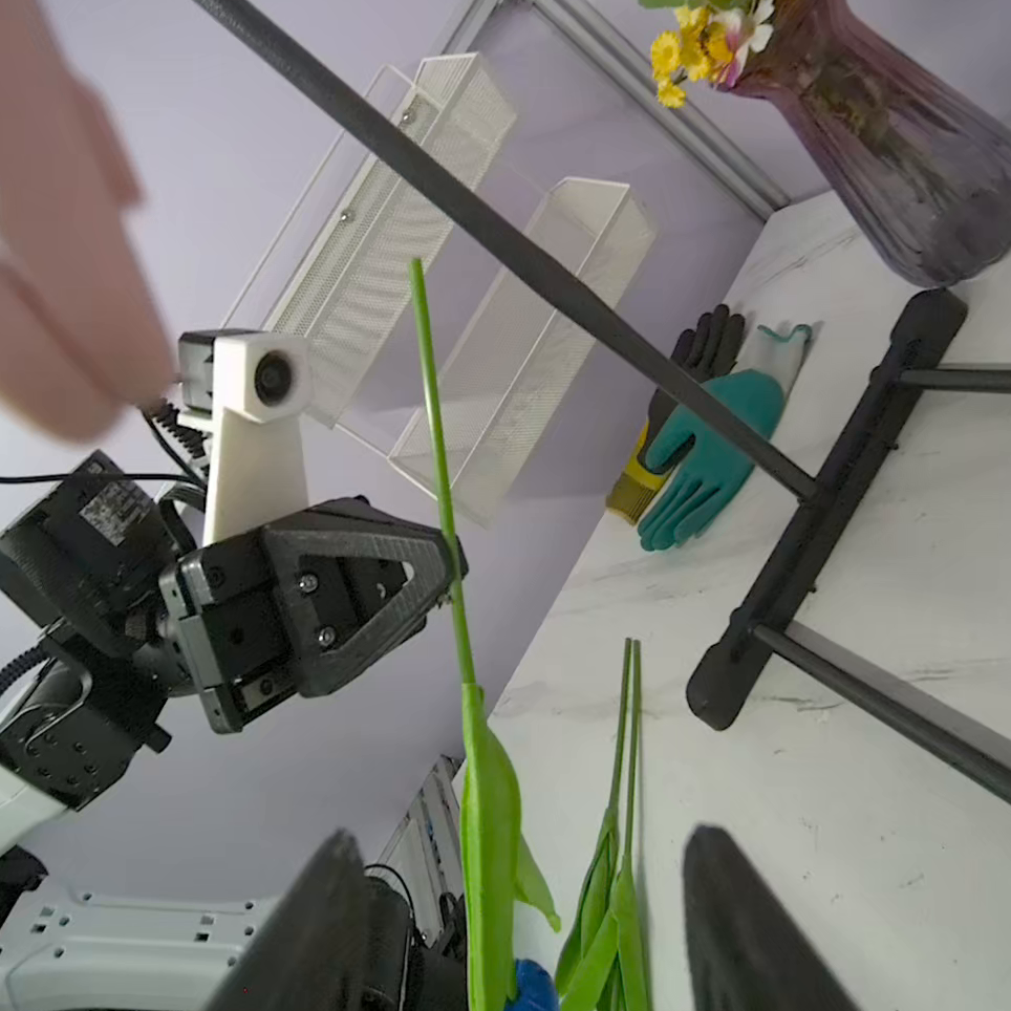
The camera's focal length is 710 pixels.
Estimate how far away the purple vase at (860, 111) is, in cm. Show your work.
Actual span ≈ 21.0 cm
Edge pixels: (774, 29), (1006, 252)
Apparent span = sqrt((1006 - 774)^2 + (252 - 29)^2) = 322 px
Distance from the camera = focal length * actual span / apparent span = 710 * 21.0 / 322 = 46.3 cm
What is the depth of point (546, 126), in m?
0.777
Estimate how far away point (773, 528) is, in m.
0.531
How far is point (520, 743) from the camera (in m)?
0.689
